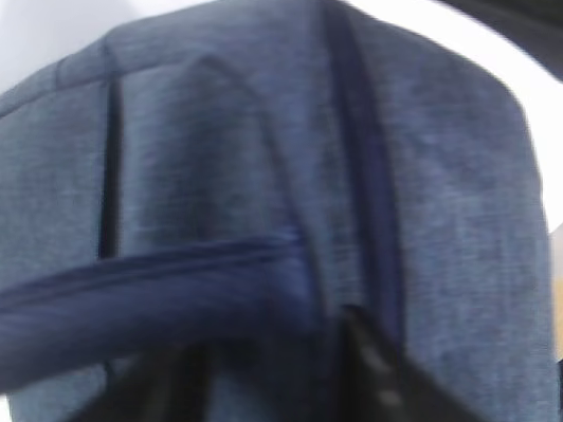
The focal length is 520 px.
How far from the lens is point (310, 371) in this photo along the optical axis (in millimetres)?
101

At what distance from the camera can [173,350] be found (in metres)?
0.092

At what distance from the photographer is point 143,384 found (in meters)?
0.082

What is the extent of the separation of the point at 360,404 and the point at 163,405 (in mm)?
29

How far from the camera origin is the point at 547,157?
0.456 metres

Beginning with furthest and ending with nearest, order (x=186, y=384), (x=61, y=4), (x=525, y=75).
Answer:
(x=525, y=75), (x=61, y=4), (x=186, y=384)

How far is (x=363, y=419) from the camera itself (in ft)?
0.243

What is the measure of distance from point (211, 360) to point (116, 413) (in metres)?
0.025

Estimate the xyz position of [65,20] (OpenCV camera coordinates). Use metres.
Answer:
(-0.104, -0.091, 0.246)

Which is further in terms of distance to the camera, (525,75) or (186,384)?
(525,75)

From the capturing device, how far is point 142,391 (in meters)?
0.080

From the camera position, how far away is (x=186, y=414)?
0.075m

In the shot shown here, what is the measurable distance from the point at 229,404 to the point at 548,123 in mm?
439

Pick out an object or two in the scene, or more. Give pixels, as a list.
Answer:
- strap handle [111, 298]
- bag [217, 149]

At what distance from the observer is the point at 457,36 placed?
388 millimetres

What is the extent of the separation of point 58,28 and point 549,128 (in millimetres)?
395

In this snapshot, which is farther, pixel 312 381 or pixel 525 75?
pixel 525 75

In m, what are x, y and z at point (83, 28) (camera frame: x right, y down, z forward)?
(-0.097, -0.089, 0.251)
